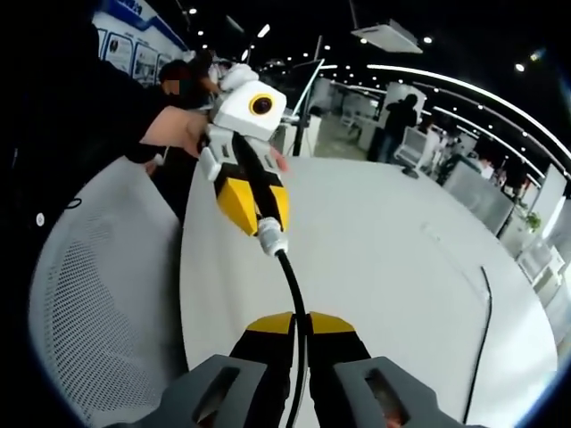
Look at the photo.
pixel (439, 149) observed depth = 2.360 m.
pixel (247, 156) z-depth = 0.190 m.
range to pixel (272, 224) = 0.147 m.
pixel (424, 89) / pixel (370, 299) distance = 6.018 m.
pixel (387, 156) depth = 2.747 m.
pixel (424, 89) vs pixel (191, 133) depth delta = 3.092 m.
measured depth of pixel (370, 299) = 0.257 m.
